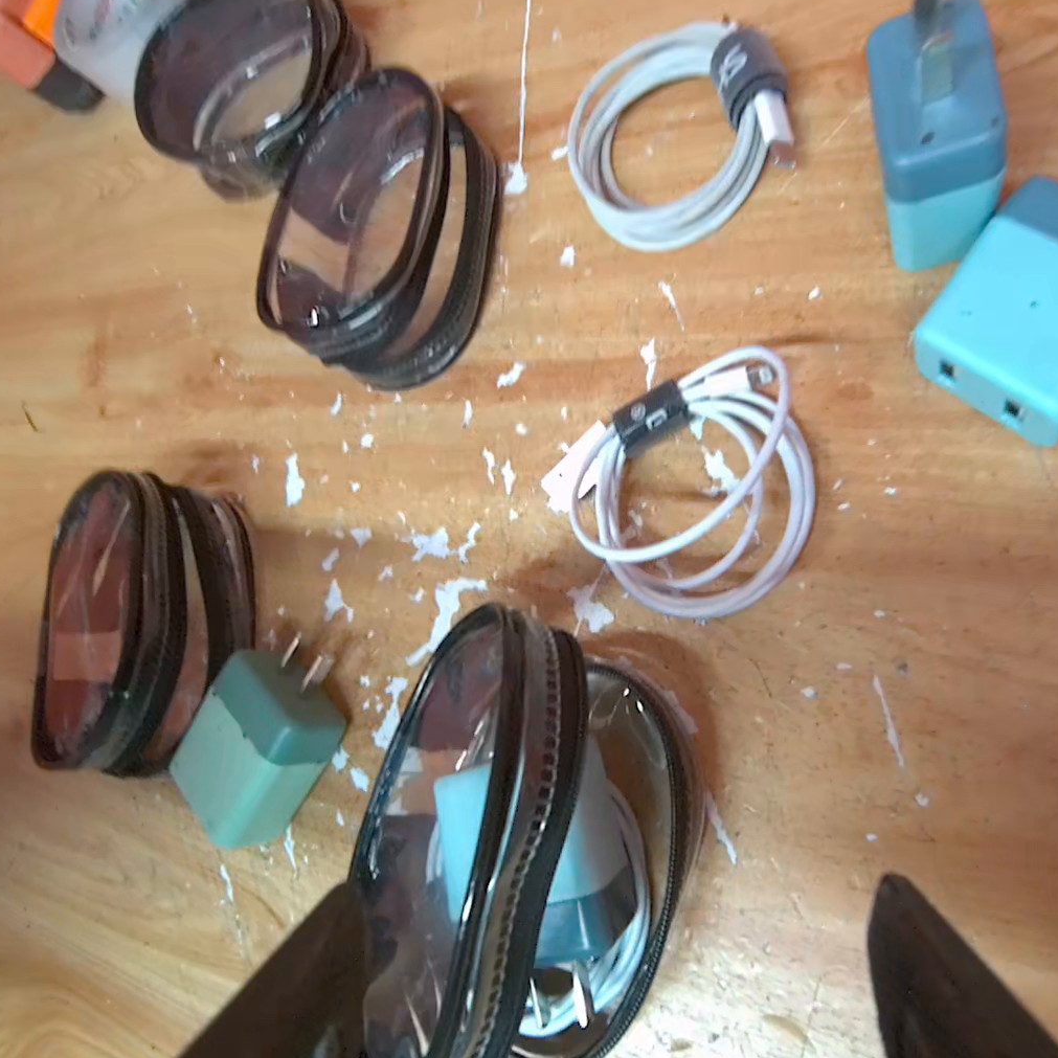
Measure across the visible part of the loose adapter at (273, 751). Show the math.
Physical size ≈ 4.4 cm
Edges: (202, 702), (316, 781)
Size in pixels = √((316 - 202)² + (781 - 702)²) = 139 px
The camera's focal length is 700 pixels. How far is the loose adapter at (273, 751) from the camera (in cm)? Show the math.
Distance from the camera = focal length × physical size / size in pixels = 700 × 4.4 / 139 = 22.2 cm
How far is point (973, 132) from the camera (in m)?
0.16
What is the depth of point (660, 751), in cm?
18.8
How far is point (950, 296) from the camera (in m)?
0.17
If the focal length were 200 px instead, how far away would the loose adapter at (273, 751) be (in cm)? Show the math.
Distance from the camera = focal length × physical size / size in pixels = 200 × 4.4 / 139 = 6.3 cm
